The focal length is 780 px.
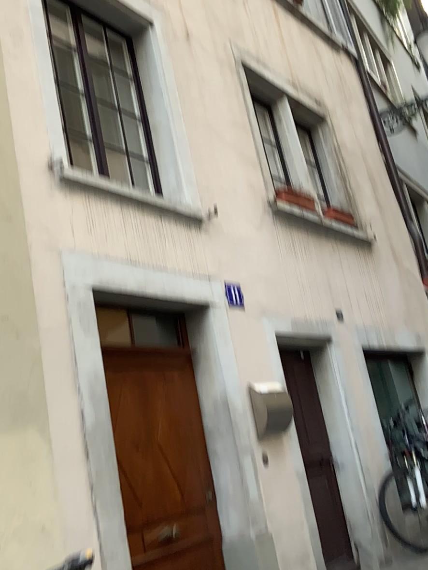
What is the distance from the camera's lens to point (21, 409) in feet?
10.6

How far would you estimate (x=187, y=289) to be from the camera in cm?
460

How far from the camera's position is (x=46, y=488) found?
10.6ft

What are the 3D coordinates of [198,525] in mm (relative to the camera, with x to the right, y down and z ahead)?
(-86, 1337, 4436)

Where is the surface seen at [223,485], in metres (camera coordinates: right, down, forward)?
(0.06, 1.16, 4.59)

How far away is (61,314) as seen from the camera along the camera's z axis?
356 centimetres

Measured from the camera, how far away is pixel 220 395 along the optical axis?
4.69 m

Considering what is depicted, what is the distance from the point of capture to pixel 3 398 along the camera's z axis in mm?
3158

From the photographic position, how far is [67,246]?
377cm

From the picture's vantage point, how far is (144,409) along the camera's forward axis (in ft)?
14.0

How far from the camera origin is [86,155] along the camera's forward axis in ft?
14.4

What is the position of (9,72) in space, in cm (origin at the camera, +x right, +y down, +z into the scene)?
(-100, -104, 375)
